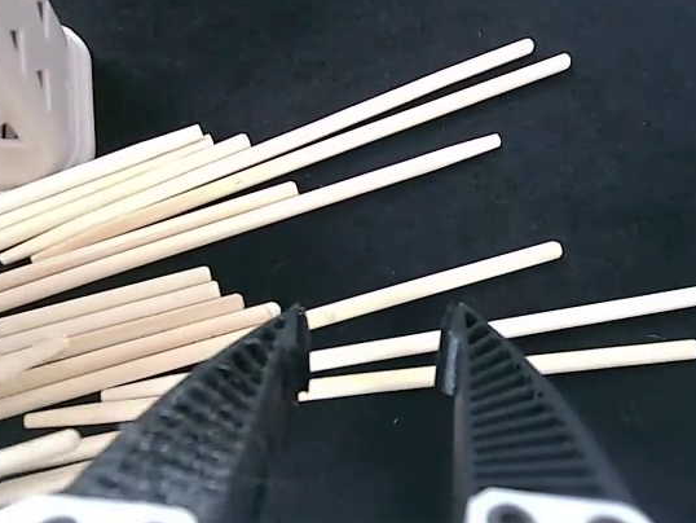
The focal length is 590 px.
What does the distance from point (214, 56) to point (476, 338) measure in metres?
0.143

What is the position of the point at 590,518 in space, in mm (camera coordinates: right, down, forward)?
(31, 33, 76)

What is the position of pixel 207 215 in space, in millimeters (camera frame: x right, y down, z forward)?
(-43, -14, 181)

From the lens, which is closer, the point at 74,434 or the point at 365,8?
the point at 74,434

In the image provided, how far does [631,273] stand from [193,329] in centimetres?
12.9

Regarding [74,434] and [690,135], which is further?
[690,135]

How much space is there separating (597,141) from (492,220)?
0.046 meters

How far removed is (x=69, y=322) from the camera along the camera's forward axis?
0.549ft

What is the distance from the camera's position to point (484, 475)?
3.43 inches

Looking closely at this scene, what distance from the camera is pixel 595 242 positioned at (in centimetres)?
17.9

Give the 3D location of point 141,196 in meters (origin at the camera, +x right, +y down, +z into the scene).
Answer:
(-0.064, -0.020, 0.183)

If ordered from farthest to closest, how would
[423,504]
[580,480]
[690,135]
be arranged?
[690,135]
[423,504]
[580,480]

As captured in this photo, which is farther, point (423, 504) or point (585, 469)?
point (423, 504)

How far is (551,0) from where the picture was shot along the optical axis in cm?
21.3

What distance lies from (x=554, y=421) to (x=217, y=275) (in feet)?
0.362

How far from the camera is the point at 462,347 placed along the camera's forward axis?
0.387 feet

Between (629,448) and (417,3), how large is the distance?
0.531ft

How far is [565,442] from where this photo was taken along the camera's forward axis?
0.092m

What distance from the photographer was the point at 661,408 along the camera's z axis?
0.527 ft

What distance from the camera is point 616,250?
0.178 metres

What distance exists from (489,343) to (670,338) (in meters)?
0.079

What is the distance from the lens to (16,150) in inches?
6.55

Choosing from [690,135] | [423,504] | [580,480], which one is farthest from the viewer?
[690,135]
